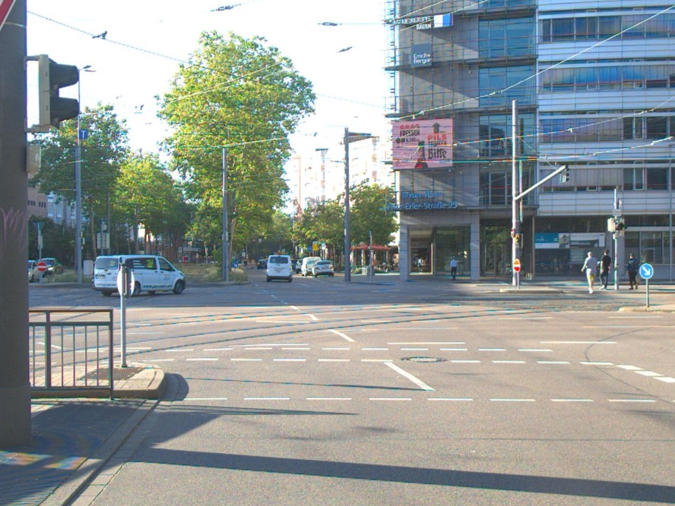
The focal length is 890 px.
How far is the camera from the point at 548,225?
207 feet

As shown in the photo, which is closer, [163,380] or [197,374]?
[163,380]

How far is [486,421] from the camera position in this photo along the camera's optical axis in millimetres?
8660

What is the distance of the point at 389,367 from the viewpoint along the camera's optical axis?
13134 millimetres

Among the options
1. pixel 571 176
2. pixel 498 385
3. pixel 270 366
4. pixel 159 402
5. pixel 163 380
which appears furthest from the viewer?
pixel 571 176

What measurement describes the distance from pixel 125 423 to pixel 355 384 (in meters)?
3.57

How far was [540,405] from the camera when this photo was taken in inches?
383

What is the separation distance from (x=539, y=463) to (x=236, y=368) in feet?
21.5

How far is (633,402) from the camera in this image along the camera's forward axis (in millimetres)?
9980

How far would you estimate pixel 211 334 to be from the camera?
1924 centimetres

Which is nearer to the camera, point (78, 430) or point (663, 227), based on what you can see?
point (78, 430)

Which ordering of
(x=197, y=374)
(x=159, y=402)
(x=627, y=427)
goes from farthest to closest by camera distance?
1. (x=197, y=374)
2. (x=159, y=402)
3. (x=627, y=427)

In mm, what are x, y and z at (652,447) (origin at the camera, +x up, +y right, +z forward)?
(-1574, 2677, 7607)

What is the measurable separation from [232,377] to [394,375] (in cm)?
217

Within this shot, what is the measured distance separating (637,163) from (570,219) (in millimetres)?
5781

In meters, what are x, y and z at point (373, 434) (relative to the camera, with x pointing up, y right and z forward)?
(-1.58, 0.33, 8.15)

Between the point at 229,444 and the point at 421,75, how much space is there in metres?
59.1

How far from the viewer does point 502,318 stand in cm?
2318

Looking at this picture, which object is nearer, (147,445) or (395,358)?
(147,445)

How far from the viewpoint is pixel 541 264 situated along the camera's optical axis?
6316 cm

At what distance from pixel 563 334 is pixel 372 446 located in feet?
39.5

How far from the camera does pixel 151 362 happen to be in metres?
13.6

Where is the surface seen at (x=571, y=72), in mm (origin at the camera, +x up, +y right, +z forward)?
(11681, 15837, 60723)
